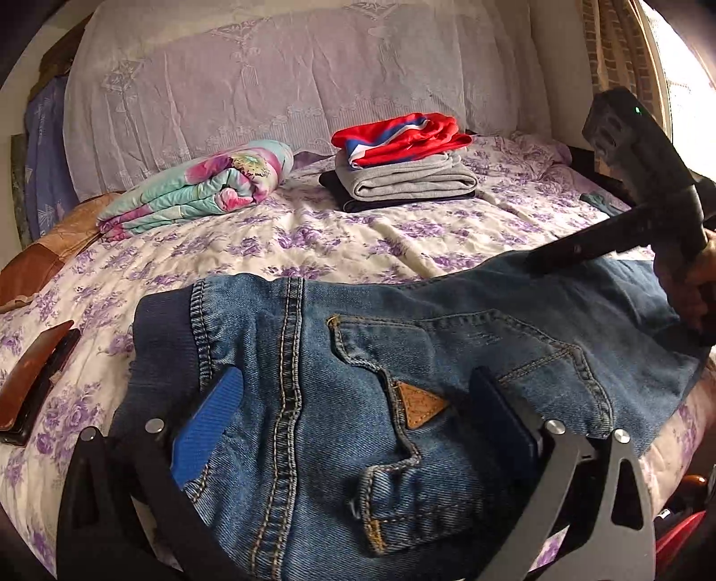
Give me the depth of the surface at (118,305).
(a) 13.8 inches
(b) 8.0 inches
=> b
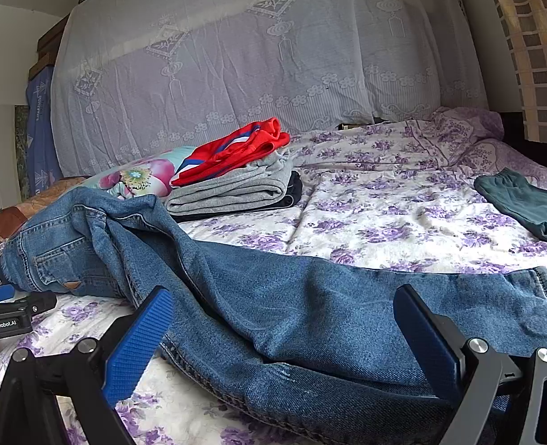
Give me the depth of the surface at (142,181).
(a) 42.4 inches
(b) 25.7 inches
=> b
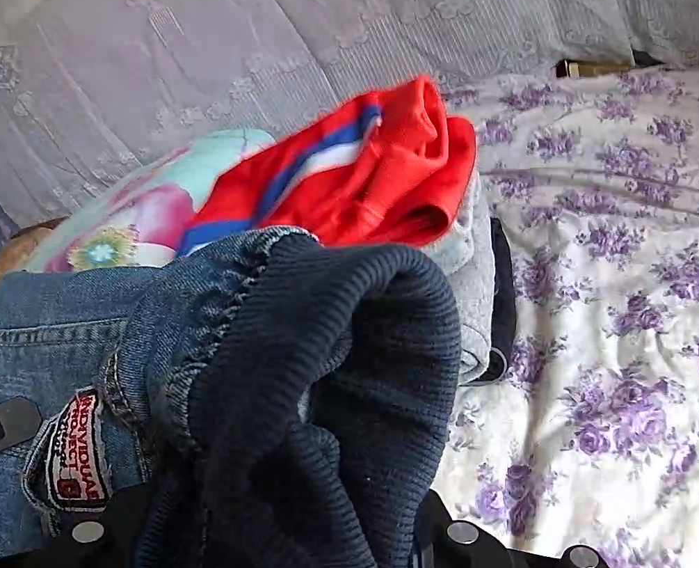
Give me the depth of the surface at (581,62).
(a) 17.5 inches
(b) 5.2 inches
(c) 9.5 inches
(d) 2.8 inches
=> a
